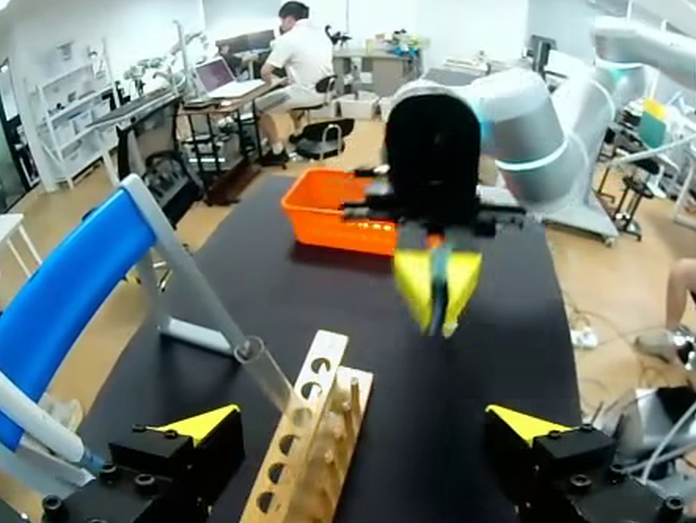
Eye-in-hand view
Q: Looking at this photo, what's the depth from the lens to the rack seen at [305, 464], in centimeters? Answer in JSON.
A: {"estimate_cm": 25.5}
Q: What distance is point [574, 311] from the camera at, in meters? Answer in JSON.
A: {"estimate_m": 1.426}
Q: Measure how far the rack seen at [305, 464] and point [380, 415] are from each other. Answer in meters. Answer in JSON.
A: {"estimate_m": 0.142}
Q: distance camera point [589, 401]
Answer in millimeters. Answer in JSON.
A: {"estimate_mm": 1055}
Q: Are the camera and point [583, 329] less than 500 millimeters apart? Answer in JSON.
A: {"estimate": false}
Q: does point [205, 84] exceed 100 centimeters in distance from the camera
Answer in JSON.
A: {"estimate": true}
